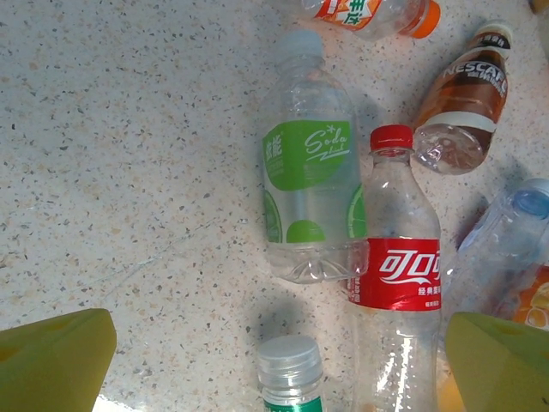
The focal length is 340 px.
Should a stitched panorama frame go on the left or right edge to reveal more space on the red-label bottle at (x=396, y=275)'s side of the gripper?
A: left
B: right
B
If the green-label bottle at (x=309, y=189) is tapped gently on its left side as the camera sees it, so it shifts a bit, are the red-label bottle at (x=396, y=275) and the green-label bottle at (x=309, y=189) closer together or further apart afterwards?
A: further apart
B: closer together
B
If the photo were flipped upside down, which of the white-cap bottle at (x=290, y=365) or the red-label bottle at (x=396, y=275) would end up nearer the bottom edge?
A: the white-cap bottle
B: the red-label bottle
B
